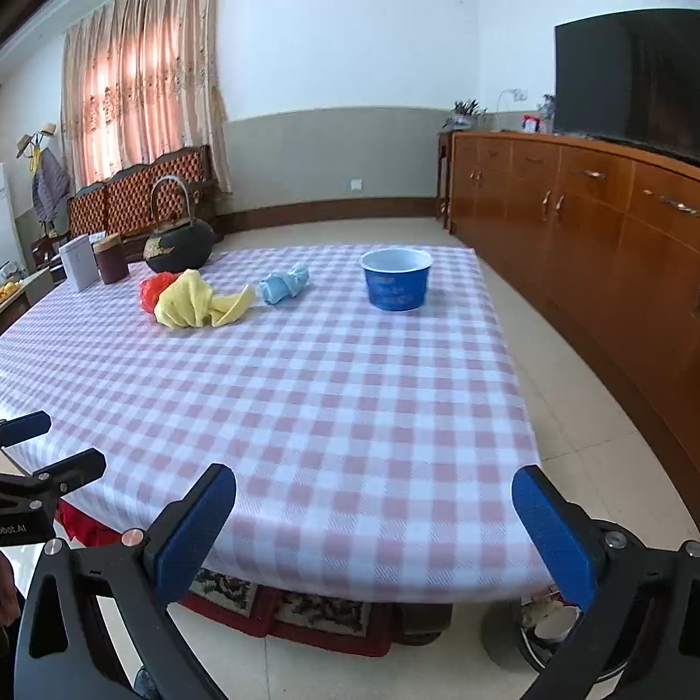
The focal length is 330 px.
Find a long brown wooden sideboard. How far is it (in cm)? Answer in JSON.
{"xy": [639, 225], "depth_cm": 63.7}
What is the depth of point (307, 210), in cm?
246.0
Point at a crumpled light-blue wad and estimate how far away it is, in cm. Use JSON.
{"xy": [284, 284], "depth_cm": 38.4}
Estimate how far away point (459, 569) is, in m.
0.154
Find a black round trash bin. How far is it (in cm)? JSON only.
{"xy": [547, 630], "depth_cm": 33.0}
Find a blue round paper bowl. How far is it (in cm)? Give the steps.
Location: (395, 279)
Edge pixels: (364, 277), (428, 282)
Span in pixels = sqrt((428 - 364)**2 + (282 - 277)**2) = 64 px
Real span ~ 7.1 cm
Distance from the camera = focal length * real span / span in pixels = 330 * 7.1 / 64 = 36.6 cm
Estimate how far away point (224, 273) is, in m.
0.509
